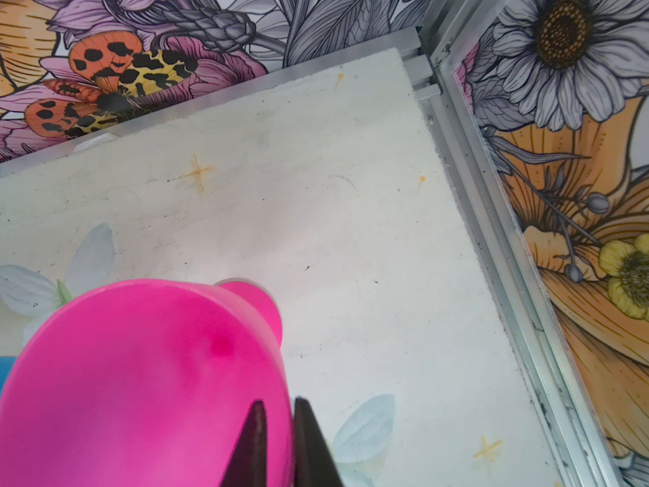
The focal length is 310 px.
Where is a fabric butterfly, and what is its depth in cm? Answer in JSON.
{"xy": [127, 73], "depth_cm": 24.2}
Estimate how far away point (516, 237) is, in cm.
29.4
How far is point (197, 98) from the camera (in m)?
0.30
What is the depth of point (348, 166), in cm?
26.2
